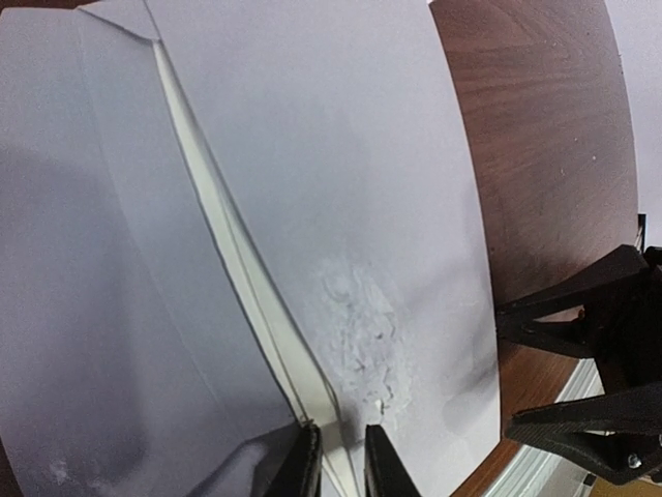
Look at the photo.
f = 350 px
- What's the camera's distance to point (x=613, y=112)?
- 31.7cm
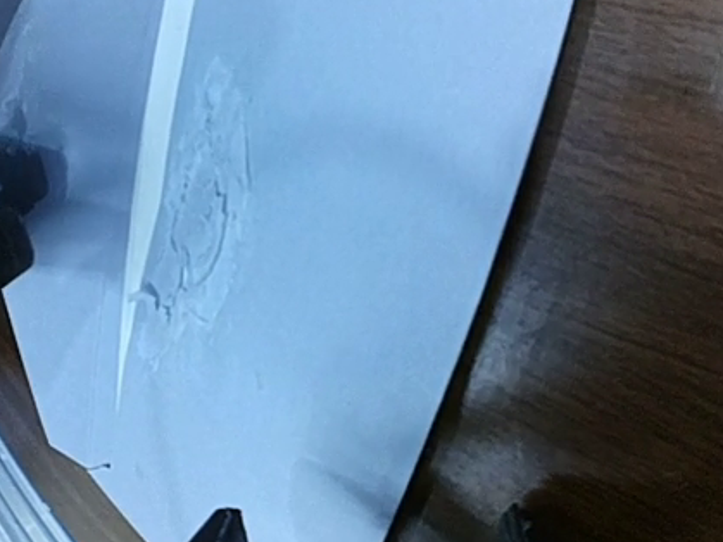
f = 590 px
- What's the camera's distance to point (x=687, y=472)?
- 7.8cm
